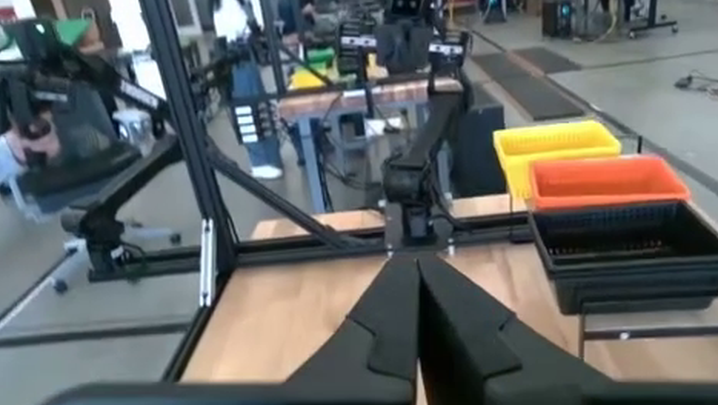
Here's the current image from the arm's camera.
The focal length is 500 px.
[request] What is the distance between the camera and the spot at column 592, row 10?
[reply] 18.6 ft
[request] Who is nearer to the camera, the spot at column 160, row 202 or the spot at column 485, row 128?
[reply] the spot at column 485, row 128
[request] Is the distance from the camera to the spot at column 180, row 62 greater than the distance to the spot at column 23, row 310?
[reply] no
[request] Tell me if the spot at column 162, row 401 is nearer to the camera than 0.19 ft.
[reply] yes
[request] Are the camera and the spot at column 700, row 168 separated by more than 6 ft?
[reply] yes
